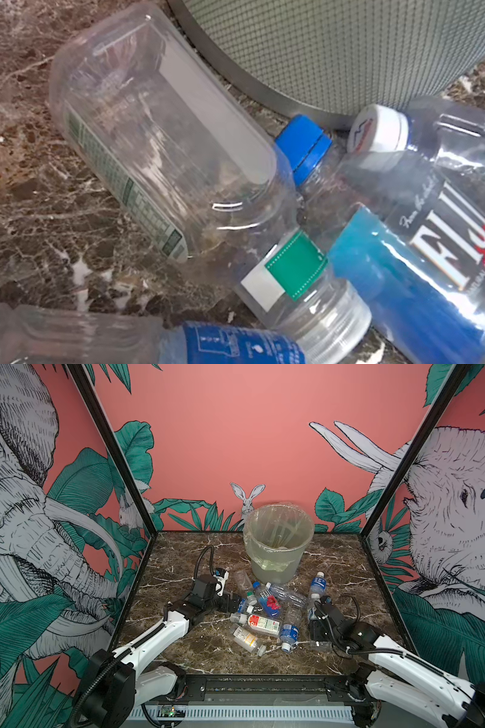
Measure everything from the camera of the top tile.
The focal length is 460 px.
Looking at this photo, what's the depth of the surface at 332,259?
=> Roughly 21.8 centimetres.
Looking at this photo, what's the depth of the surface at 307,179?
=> Roughly 21.8 centimetres.
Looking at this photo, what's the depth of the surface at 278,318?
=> Roughly 19.1 centimetres.
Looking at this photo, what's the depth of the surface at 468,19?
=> Roughly 22.1 centimetres.
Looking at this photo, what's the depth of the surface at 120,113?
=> Roughly 18.7 centimetres.
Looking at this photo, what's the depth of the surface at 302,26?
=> Roughly 23.2 centimetres.
